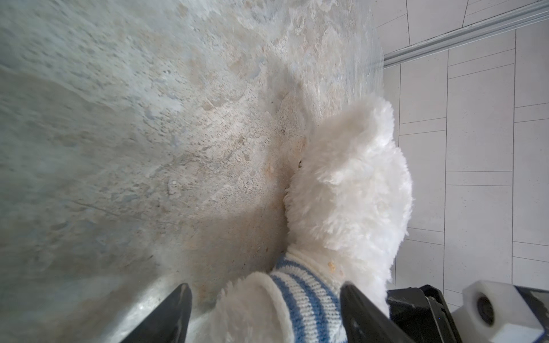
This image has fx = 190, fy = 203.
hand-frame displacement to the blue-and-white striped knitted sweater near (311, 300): 2.9 cm right, then 2.2 cm down, then 1.1 cm forward
